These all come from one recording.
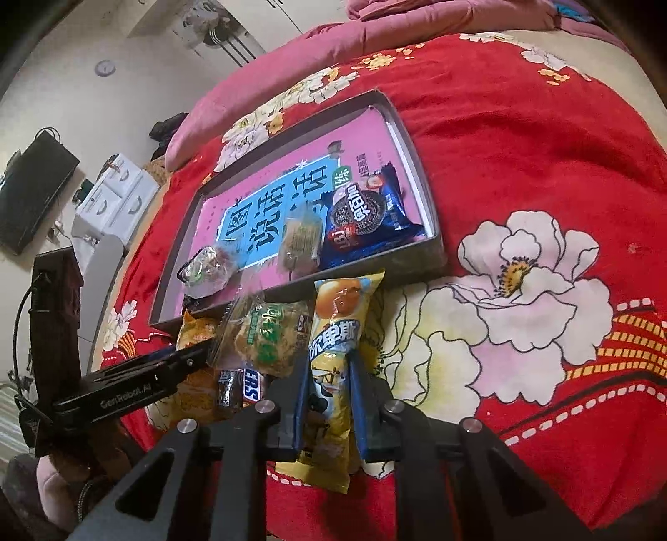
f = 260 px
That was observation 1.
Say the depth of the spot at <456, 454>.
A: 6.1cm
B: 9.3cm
A
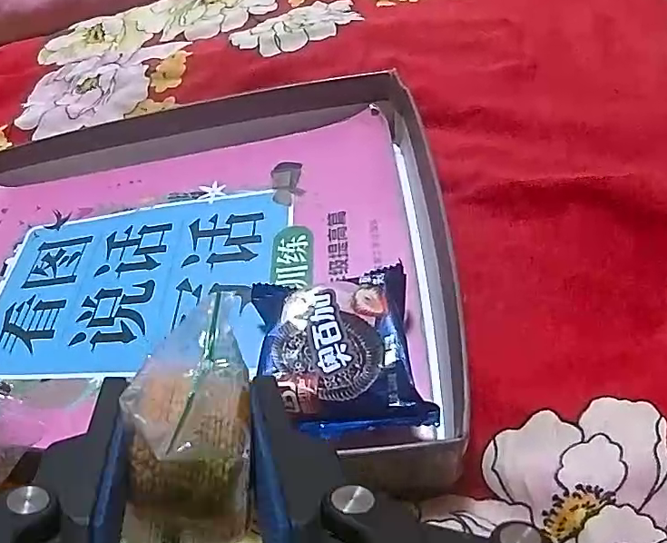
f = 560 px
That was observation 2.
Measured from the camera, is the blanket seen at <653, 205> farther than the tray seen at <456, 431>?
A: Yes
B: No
A
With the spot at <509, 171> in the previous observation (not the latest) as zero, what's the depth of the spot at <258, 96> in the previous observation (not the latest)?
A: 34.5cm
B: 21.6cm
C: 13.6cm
A
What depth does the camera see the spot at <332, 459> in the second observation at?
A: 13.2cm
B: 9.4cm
B
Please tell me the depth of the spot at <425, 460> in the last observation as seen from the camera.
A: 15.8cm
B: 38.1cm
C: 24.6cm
A
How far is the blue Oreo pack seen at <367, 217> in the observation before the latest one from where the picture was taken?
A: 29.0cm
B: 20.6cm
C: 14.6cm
C
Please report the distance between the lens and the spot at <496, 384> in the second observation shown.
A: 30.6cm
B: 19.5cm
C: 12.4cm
B
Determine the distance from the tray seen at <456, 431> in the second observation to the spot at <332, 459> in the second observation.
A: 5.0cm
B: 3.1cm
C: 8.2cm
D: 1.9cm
C
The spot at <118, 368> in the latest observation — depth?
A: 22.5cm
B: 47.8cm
A
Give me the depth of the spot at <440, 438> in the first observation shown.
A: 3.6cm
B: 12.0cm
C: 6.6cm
C
